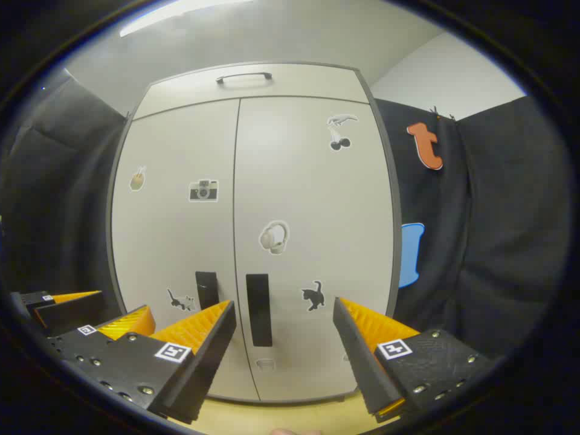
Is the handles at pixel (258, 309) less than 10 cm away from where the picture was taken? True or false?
False
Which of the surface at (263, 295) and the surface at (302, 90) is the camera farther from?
The surface at (302, 90)
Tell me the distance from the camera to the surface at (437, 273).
About 61.3 cm
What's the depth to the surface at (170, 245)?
About 24.4 cm
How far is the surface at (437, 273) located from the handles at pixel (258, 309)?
About 78.1 cm
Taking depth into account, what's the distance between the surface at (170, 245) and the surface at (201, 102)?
About 29.0 cm
